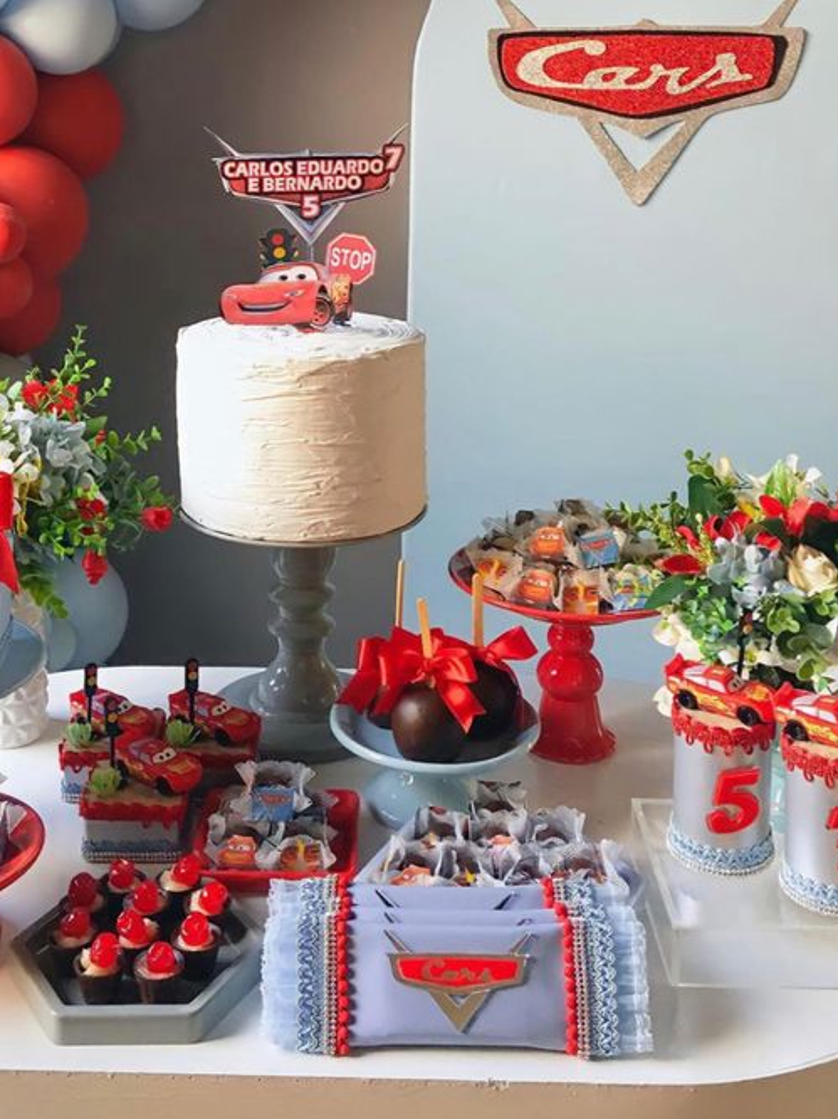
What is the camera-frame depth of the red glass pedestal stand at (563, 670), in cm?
176.2
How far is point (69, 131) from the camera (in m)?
2.414
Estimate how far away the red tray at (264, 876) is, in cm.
150.8
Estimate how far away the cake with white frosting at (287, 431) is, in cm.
161.8
